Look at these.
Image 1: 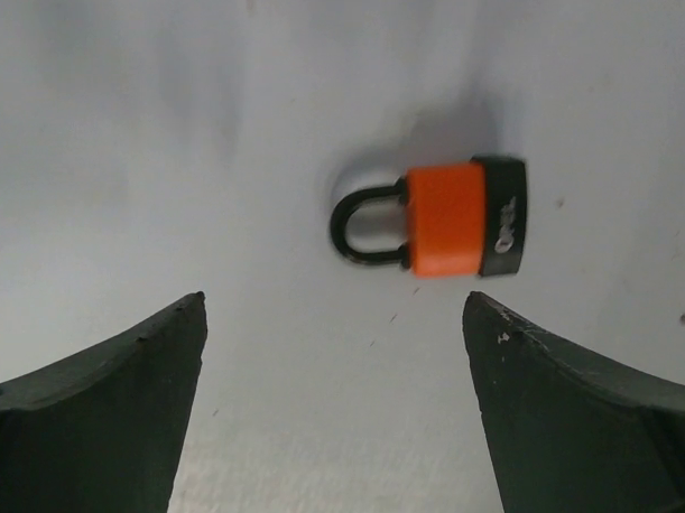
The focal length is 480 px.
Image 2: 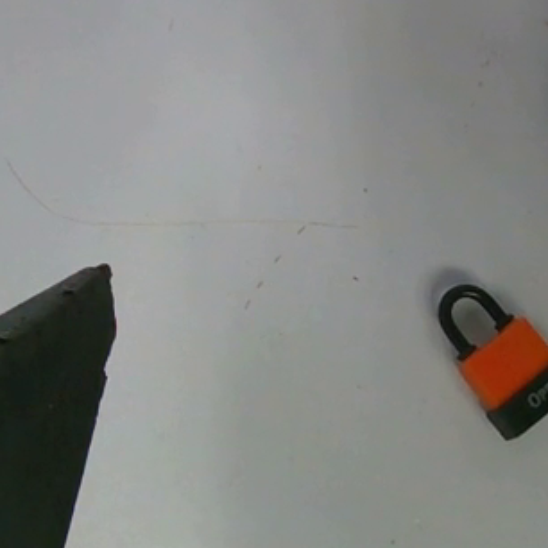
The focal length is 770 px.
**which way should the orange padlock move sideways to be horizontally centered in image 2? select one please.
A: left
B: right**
A

